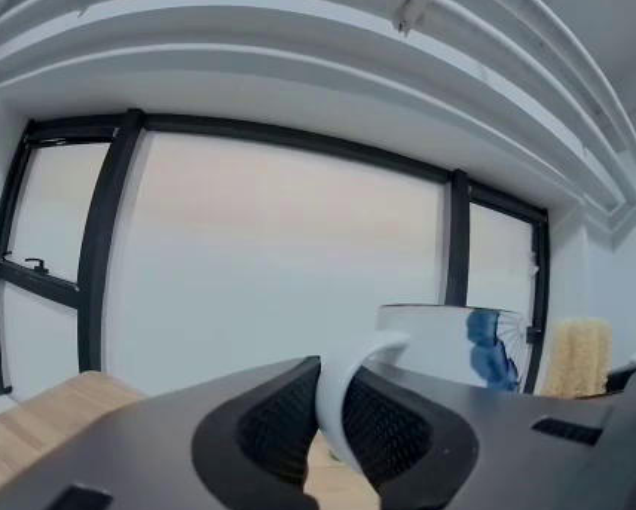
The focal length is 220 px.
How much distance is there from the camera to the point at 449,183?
109.1 centimetres

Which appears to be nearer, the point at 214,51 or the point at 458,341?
the point at 458,341

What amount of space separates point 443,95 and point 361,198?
2.002 ft

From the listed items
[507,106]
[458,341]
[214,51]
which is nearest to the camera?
[458,341]

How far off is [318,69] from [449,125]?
555 mm

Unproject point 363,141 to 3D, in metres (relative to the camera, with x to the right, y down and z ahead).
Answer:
(0.212, -0.534, 0.979)

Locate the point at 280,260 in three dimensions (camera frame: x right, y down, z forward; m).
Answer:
(-0.161, 0.026, 0.948)

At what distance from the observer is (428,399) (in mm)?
67

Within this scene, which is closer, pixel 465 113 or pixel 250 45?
pixel 250 45

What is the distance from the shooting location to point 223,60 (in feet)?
2.02

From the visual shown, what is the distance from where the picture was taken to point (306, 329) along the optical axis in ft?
3.08

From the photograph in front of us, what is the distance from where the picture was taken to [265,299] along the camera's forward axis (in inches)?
36.34

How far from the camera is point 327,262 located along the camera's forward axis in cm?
98.1

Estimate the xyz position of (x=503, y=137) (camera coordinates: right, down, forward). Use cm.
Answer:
(86.7, -55.0, 79.5)

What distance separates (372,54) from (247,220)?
2.781ft

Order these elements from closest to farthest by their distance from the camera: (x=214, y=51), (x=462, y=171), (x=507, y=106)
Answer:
(x=214, y=51), (x=507, y=106), (x=462, y=171)

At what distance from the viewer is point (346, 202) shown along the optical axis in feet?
3.35

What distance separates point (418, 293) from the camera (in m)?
1.04

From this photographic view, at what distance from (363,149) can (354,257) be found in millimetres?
521

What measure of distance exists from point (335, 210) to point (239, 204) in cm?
42.3

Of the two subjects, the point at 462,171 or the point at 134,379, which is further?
the point at 462,171

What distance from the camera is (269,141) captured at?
97.2 cm

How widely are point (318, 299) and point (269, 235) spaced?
0.34 metres
